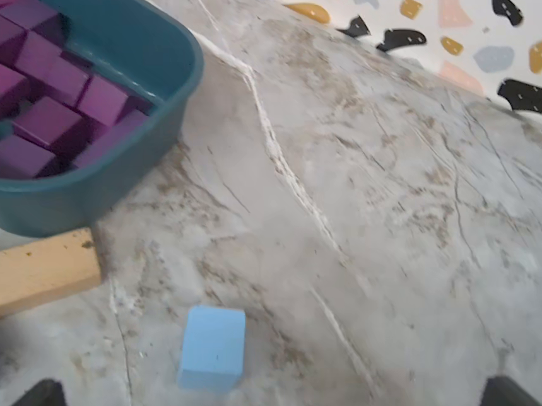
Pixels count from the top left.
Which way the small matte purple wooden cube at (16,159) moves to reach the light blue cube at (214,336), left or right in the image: right.
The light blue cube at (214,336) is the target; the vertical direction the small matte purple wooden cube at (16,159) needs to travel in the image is down.
